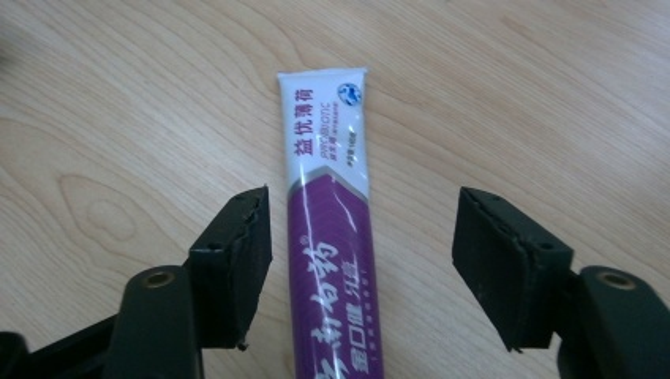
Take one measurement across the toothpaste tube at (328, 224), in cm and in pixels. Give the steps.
Physical size ≈ 3.2 cm
Endpoints: (288, 227), (368, 223)
Apparent size = √((368 - 288)² + (227 - 223)²) = 80 px
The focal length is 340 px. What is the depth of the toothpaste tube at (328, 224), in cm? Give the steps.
Distance = focal length · physical size / apparent size = 340 · 3.2 / 80 = 13.6 cm
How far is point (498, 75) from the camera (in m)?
0.194
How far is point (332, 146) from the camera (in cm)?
15.1
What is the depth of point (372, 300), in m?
0.127
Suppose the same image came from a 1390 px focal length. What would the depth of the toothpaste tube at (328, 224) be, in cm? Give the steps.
Distance = focal length · physical size / apparent size = 1390 · 3.2 / 80 = 55.6 cm
